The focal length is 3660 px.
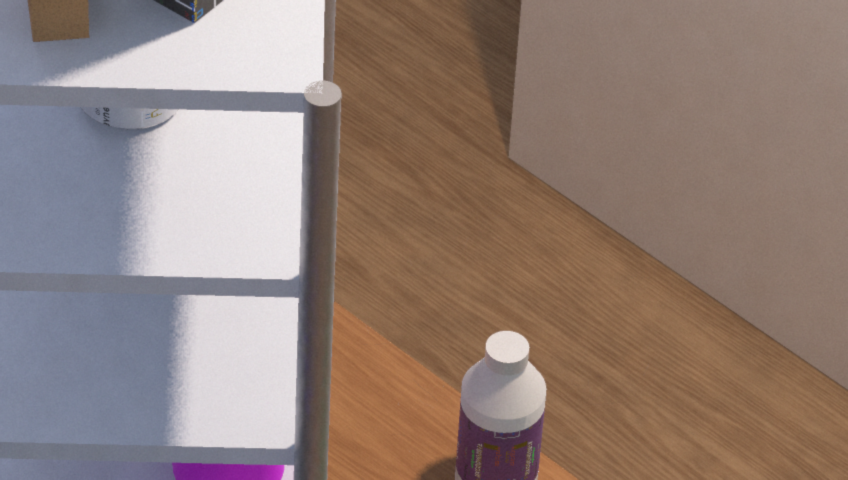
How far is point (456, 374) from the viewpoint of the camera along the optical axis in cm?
385.6

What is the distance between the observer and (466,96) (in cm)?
415.8

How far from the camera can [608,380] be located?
3.859 meters

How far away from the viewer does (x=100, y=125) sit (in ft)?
7.203

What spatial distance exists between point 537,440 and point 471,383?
2.67 inches

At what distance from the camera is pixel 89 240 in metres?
2.127

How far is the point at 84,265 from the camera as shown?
83.19 inches

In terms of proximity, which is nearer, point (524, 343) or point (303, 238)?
point (303, 238)

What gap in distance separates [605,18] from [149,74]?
1.856m

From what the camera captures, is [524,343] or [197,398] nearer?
[197,398]

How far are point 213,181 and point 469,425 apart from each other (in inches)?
17.55

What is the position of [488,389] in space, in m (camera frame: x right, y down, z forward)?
(0.045, 0.103, 2.527)

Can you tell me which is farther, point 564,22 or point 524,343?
point 564,22

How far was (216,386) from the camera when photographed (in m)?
2.250

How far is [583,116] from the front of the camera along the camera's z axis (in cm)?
394.7

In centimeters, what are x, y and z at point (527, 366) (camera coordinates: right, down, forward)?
(7.2, 8.7, 253.2)

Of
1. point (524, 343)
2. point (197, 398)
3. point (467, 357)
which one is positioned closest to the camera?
point (197, 398)

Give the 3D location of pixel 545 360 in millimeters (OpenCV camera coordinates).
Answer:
(129, 128, 3876)

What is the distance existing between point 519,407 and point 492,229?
1487 millimetres

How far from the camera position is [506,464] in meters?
2.563

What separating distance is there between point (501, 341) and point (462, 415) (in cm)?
6.7

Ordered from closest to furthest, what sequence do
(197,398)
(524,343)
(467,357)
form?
1. (197,398)
2. (524,343)
3. (467,357)

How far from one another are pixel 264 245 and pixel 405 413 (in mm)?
547
